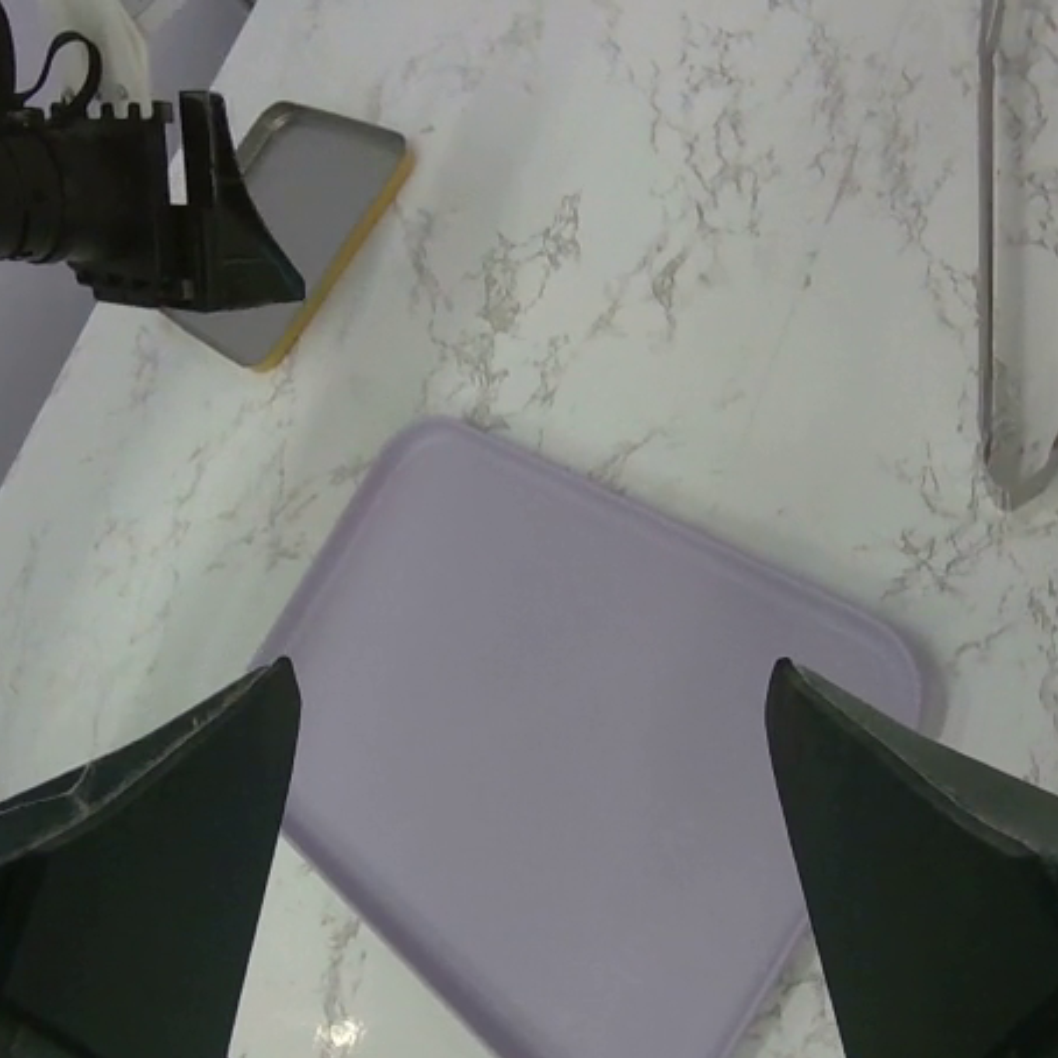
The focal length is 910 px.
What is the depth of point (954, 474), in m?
0.36
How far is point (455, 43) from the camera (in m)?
0.62
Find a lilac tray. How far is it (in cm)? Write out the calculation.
Location: (532, 786)
Edge pixels: (431, 985), (675, 523)
Apparent span = √((675 - 431)² + (985 - 523)²) = 522 px
Actual span ≈ 22.4 cm
Depth = focal length · actual span / apparent span = 910 · 22.4 / 522 = 39.0 cm
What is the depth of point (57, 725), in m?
0.58
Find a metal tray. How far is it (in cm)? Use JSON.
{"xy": [325, 173], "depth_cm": 64.1}
